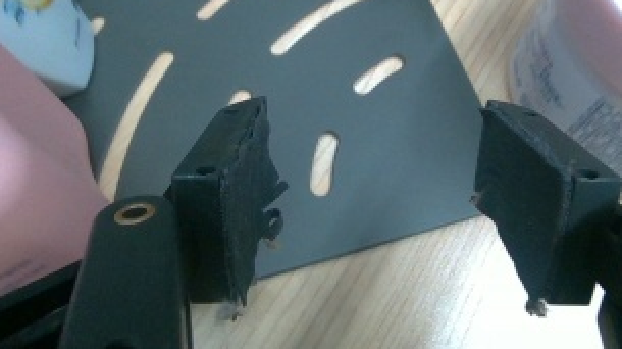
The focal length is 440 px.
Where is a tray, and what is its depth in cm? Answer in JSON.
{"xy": [404, 127], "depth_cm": 17.2}
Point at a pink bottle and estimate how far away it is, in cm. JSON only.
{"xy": [3, 198], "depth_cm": 9.6}
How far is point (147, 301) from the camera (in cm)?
5.3
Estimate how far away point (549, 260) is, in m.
0.07
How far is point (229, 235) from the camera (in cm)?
7.4
